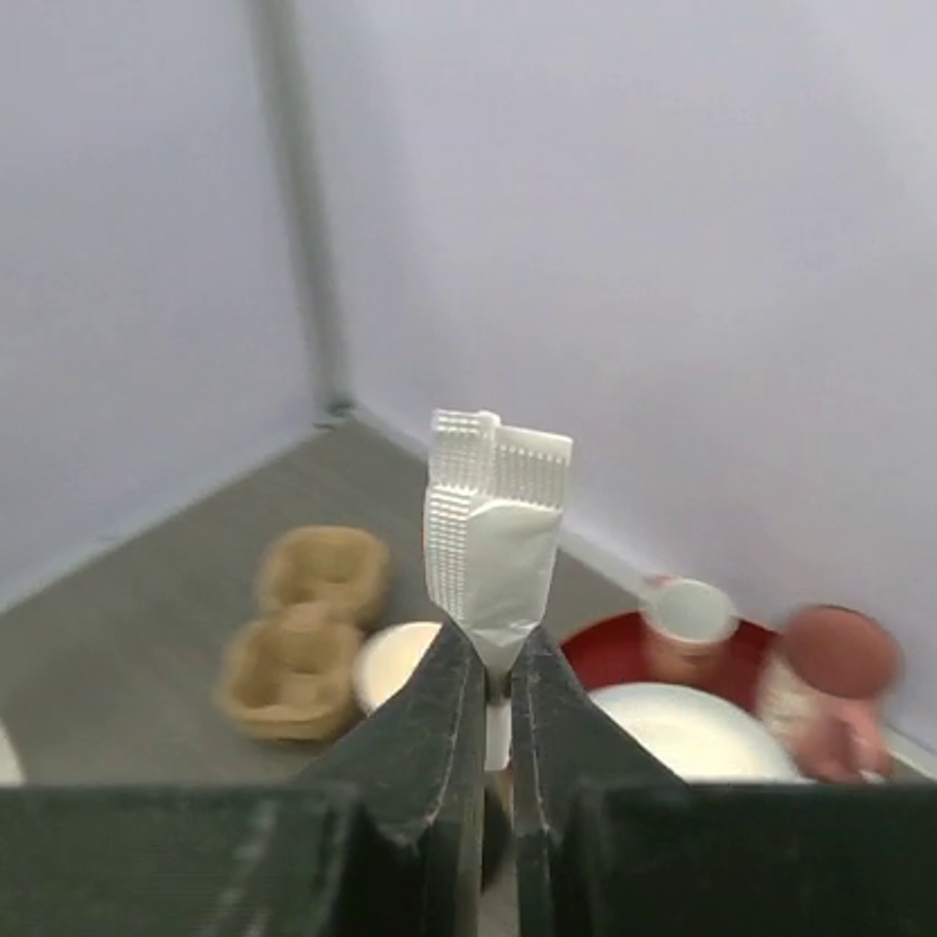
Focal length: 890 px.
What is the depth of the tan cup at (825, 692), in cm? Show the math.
Actual span ≈ 8.8 cm
Edges: (759, 687), (882, 698)
Span in pixels = sqrt((882 - 759)^2 + (698 - 687)^2) = 123 px
Depth = focal length * actual span / span in pixels = 890 * 8.8 / 123 = 63.7 cm
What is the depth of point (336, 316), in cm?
101.9
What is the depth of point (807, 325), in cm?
61.2
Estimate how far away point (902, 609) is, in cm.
67.8
